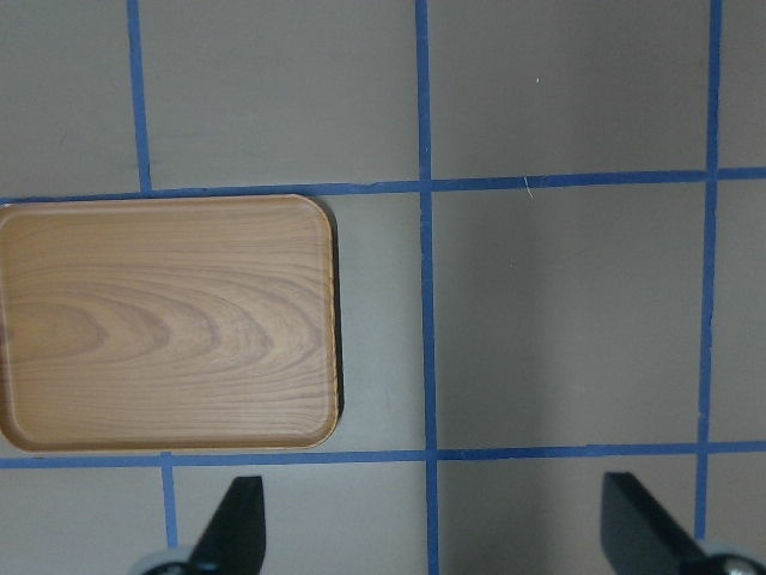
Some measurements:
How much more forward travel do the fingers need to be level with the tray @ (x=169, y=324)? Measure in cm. 33.7cm.
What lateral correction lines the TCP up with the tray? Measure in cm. 20.7cm left.
